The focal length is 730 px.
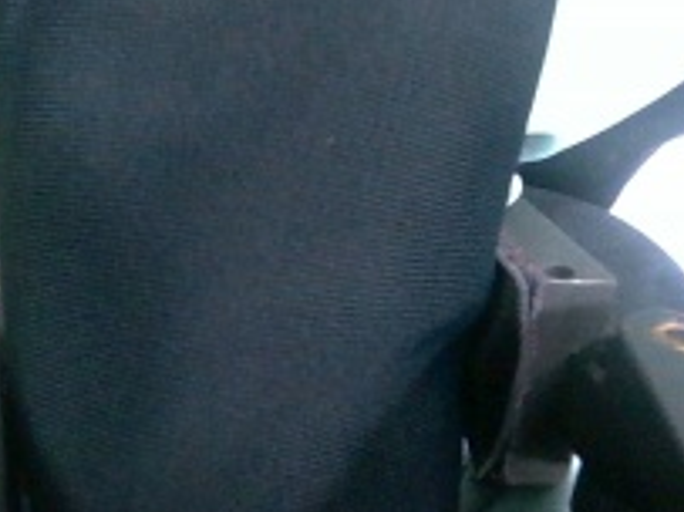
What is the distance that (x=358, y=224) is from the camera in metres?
0.078

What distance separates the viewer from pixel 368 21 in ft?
0.250

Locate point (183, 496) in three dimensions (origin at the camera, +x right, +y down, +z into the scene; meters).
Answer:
(-0.017, 0.026, 0.076)

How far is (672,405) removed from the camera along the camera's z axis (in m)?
0.070

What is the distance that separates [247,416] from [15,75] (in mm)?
42

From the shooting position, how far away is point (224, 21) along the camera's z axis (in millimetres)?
73

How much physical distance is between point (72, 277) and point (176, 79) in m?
0.023

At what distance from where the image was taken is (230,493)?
7.7 cm

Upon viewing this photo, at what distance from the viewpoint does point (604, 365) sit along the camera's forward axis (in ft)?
0.263

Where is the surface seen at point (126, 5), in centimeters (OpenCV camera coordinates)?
(-2.1, -2.5, 7.1)

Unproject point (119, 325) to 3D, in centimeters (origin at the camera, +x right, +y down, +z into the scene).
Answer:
(-2.3, 0.7, 7.3)

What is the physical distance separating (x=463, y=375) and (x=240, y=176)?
36mm

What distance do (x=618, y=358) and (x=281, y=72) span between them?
45 mm

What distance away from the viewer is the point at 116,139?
0.071m

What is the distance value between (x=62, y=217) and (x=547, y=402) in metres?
0.057

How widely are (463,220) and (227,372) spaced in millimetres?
30

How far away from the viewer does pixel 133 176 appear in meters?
0.071

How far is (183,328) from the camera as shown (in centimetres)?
7.4
